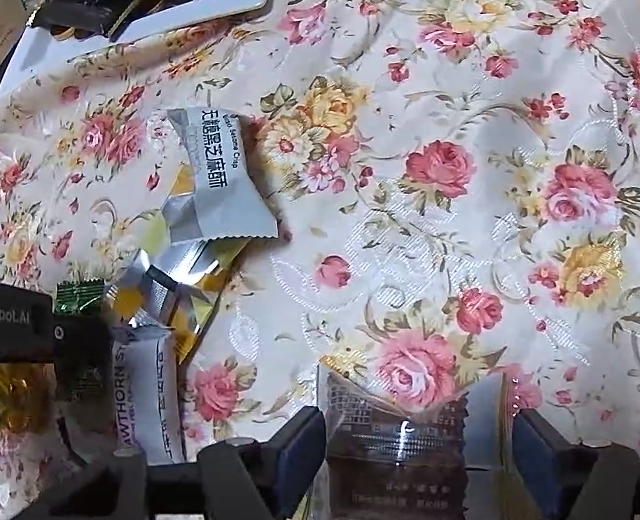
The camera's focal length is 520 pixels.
Which one is less deep in the scene, pixel (x=559, y=360) or pixel (x=337, y=52)?
pixel (x=559, y=360)

Which one is less deep in the scene, pixel (x=204, y=145) or pixel (x=80, y=209)?
pixel (x=204, y=145)

Could you estimate how far pixel (x=443, y=209) is from the camera, in cm?
19.1 cm

Taking 40 cm as the threshold, is pixel (x=493, y=202) beyond it from the camera? (Y/N)
N

What's the camera depth reading for pixel (x=472, y=207), in cm?
18.7 cm

Compute the norm of the vector from pixel (x=443, y=209) to pixel (x=493, y=202). (Unit: cm)
1.9 cm

